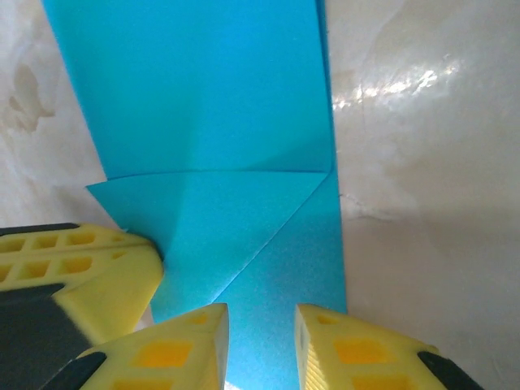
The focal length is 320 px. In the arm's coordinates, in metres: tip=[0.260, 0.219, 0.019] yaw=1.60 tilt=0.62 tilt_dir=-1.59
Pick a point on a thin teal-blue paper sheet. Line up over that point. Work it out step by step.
Thin teal-blue paper sheet: pixel (205, 97)
Spot straight below the gripper: (281, 298)
Offset right in the image: about -0.026 m
Offset up in the image: about 0.060 m
Image right, in the arm's axes = (cos(yaw), sin(yaw)) = (cos(1.60), sin(1.60)) = (-0.029, 1.000)
Image up, in the arm's axes = (-sin(yaw), cos(yaw)) = (-1.000, -0.029)
Move = offset right * image right + offset up * image up = -0.026 * (-0.029, 1.000) + 0.060 * (-1.000, -0.029) = (-0.059, -0.028) m
Target = tip + move = (0.260, 0.219) + (-0.059, -0.028) = (0.201, 0.191) m
Distance to move = sqrt((-0.059)^2 + (-0.028)^2) = 0.065 m
Lined up before the move (within 0.02 m)? 0.065 >= 0.02, so no
